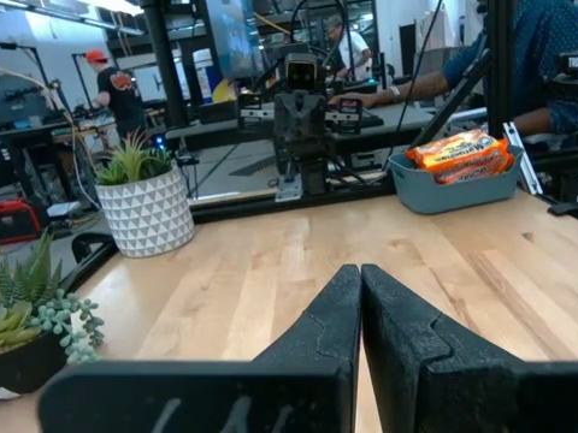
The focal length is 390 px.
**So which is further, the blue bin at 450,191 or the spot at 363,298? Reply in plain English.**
Of the blue bin at 450,191 and the spot at 363,298, the more distant from the viewpoint is the blue bin at 450,191.

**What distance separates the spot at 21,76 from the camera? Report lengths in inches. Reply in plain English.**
The distance between the lens and the spot at 21,76 is 160.6 inches.

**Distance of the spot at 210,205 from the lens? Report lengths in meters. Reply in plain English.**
The spot at 210,205 lies at roughly 0.824 meters from the camera.

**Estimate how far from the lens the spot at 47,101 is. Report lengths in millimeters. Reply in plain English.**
The distance between the lens and the spot at 47,101 is 4293 millimeters.

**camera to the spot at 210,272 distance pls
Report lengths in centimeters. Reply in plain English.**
Along the camera's viewing axis, the spot at 210,272 is 56.5 centimeters out.

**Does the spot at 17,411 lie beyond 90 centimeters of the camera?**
no

